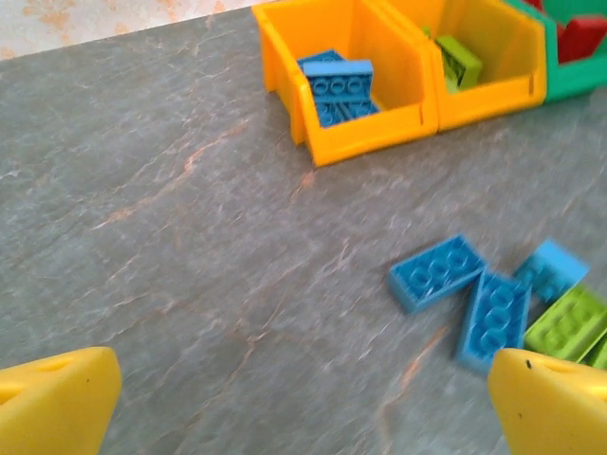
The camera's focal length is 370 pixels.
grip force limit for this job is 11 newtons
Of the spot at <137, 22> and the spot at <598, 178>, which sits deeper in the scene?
spot at <137, 22>
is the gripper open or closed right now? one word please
open
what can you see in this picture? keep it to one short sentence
blue, green and red toy bricks, yellow and green bins, a grey marbled surface, and two yellow gripper fingers.
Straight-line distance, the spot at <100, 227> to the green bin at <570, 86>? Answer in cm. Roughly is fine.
46
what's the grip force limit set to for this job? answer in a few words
11 newtons
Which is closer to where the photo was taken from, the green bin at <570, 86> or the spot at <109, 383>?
spot at <109, 383>
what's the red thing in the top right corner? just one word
brick
